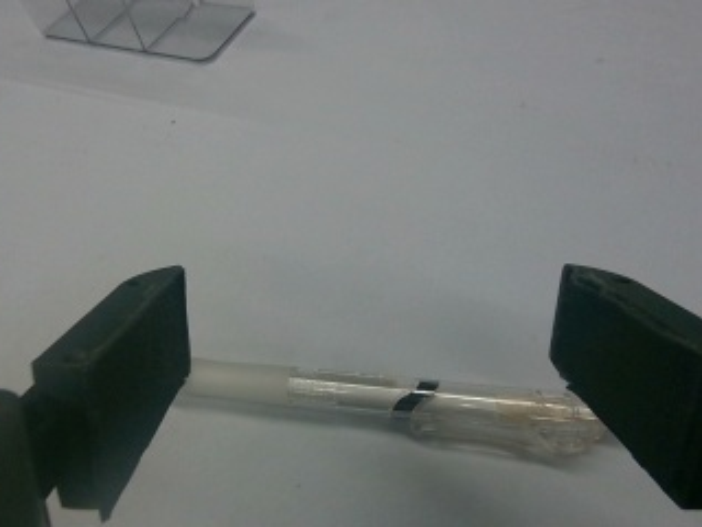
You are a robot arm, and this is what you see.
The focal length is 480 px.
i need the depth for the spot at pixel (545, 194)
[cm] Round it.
19 cm, roughly.
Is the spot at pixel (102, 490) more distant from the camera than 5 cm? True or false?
true
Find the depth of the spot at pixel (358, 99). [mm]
232 mm or so.
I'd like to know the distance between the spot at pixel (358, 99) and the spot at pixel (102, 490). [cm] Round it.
It comes to 20 cm.
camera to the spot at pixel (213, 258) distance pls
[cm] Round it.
It's about 18 cm away.
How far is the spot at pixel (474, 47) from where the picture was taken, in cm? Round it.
Roughly 25 cm from the viewpoint.
